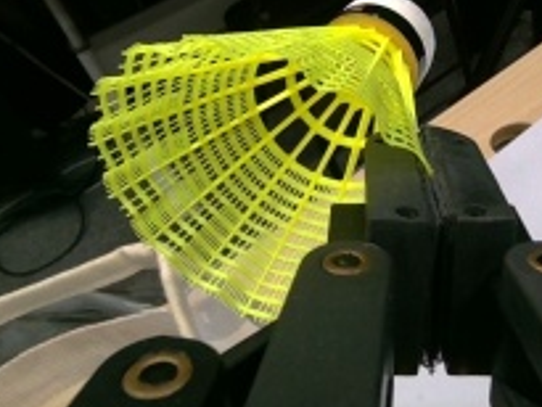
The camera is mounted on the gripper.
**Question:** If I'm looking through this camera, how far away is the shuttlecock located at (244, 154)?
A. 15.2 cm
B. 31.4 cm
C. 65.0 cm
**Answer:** A

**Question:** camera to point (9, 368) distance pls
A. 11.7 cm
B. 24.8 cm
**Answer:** B

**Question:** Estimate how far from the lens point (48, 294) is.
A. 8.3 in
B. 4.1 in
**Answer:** A

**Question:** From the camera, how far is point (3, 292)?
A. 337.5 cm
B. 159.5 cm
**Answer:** B

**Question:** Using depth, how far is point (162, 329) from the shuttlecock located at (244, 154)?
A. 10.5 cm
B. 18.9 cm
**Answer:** A

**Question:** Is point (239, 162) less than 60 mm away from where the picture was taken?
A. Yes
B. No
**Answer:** B

